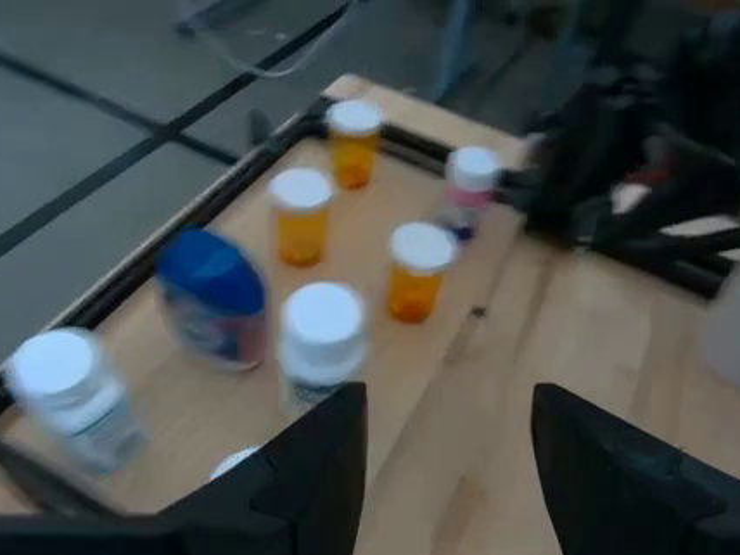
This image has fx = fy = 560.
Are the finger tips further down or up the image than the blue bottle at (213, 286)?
down

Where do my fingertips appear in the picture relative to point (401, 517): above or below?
above

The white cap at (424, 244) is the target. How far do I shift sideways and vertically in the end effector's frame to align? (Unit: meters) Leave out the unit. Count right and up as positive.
(0.001, -0.030)

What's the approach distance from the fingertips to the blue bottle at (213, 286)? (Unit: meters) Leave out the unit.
0.206

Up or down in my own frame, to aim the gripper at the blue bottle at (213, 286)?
down

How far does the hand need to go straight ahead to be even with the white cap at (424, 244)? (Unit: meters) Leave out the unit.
0.285

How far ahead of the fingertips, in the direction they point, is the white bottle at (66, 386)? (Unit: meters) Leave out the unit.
0.143

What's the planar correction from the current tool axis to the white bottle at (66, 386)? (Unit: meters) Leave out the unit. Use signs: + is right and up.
(-0.174, -0.068)

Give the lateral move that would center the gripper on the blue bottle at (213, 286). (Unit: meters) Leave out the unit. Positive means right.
-0.120

